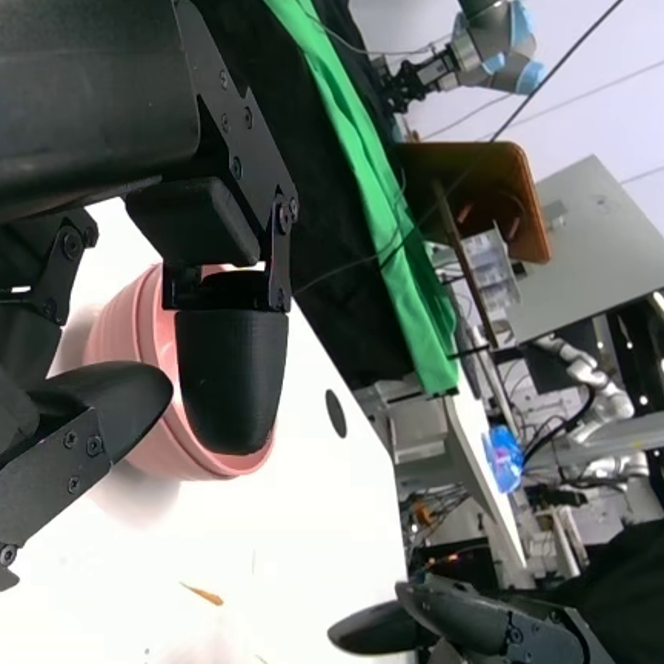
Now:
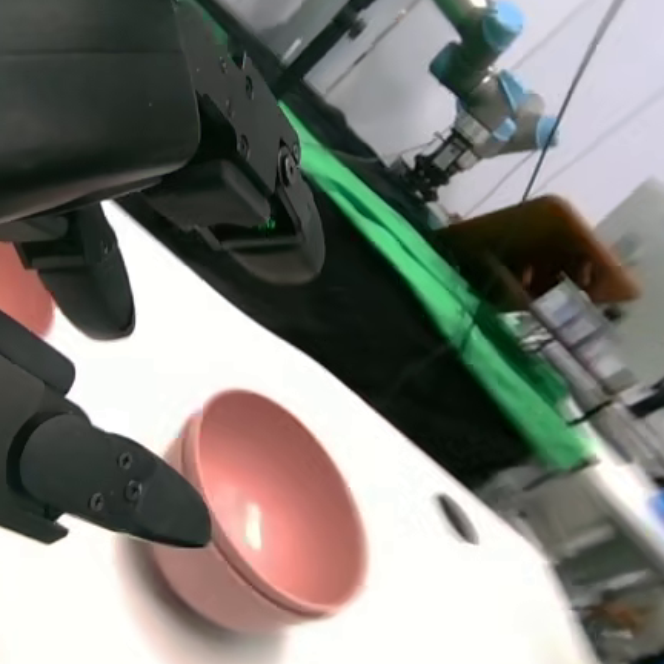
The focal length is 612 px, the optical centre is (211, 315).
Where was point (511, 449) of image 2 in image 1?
[392, 365]
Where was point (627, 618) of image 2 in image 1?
[421, 516]
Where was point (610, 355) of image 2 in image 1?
[503, 306]
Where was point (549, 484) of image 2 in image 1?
[410, 402]
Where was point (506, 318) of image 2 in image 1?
[427, 247]
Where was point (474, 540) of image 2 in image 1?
[342, 433]
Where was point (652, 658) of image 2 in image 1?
[426, 548]
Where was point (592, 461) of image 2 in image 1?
[452, 392]
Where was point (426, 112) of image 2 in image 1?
[426, 18]
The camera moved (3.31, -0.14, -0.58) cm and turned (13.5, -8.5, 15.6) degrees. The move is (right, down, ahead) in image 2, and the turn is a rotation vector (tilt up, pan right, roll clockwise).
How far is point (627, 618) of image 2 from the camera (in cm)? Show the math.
In image 1: (421, 516)
Lens distortion: small
With the camera's turn undone = (421, 516) rotated by (-13.5, 8.5, -15.6) degrees = (636, 621)
Parallax in x = 636 - 627 = 9 px, too small to triangulate
Depth by eye ≈ 270.1 cm
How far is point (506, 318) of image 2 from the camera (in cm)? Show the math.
In image 1: (427, 247)
Lens distortion: small
With the camera's turn undone = (427, 247) rotated by (-13.5, 8.5, -15.6) degrees = (524, 319)
Parallax in x = 524 - 506 = 18 px
Pixels from centre = 524 - 211 = 313 px
Depth = (focal length × move right - pixels from centre × move ahead) / parallax = (612 × 3.31 - 313 × (-0.58)) / 18 = (2025.72 - (-181.54)) / 18 = 2207.26 / 18 = 122.6 cm
